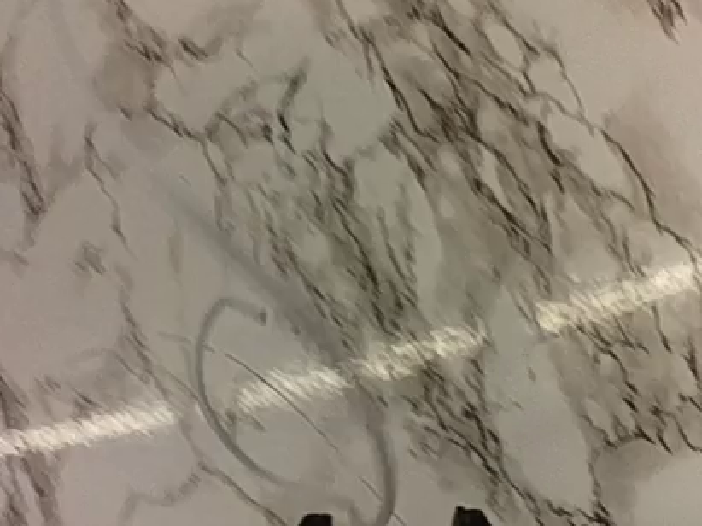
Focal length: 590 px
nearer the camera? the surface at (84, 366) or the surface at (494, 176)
The surface at (494, 176).
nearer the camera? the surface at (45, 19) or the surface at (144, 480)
The surface at (144, 480).
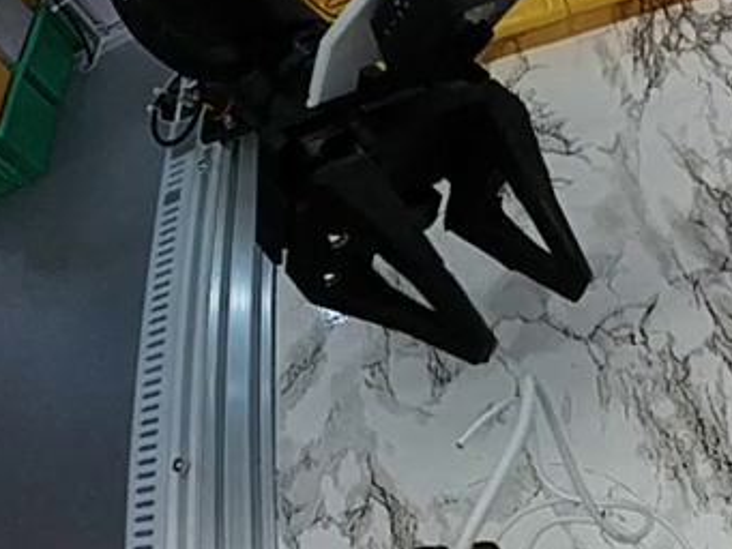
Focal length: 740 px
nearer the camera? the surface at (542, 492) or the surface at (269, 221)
The surface at (269, 221).
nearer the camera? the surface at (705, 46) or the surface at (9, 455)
The surface at (705, 46).
